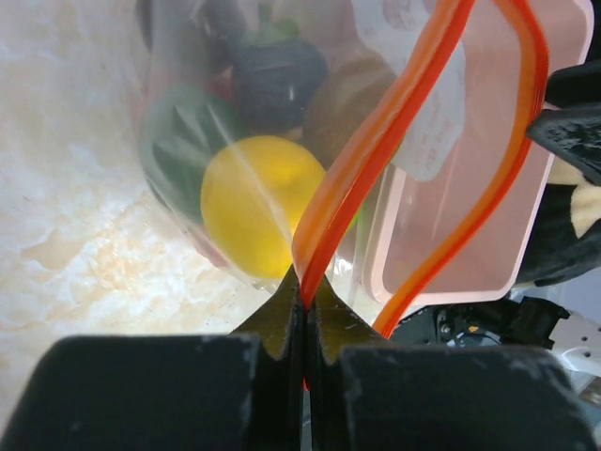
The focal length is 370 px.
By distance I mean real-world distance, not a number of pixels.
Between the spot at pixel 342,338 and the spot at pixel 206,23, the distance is 12 in.
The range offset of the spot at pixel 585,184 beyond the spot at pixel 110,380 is 16 in.
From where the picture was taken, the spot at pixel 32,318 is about 11 in away.
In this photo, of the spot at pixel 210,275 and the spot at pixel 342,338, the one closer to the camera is the spot at pixel 342,338.
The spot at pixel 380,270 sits 11 in from the camera.
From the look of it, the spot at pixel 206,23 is 12 in from the camera.
